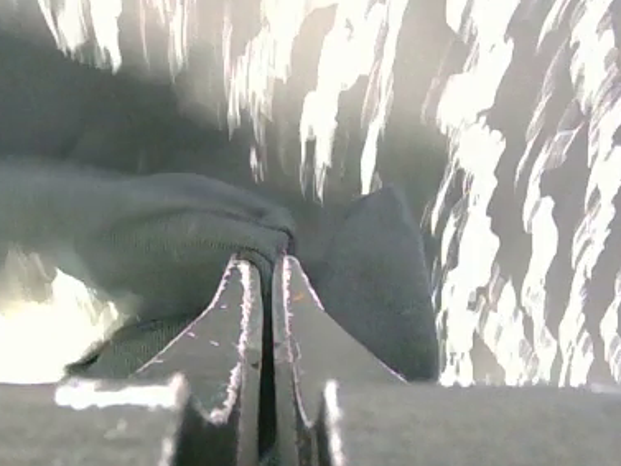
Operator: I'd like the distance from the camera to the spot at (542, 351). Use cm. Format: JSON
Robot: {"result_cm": 51.7}
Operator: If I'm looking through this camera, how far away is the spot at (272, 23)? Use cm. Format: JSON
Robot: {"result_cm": 52.8}
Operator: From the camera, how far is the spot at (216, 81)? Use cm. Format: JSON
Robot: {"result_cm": 51.9}
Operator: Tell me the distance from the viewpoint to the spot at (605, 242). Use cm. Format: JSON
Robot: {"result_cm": 53.2}
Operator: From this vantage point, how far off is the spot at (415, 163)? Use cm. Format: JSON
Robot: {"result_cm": 52.6}
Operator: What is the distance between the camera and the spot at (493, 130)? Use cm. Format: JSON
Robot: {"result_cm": 53.5}
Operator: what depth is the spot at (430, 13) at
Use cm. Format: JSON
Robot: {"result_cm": 54.2}
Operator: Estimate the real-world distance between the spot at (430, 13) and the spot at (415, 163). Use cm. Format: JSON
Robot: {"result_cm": 13.2}
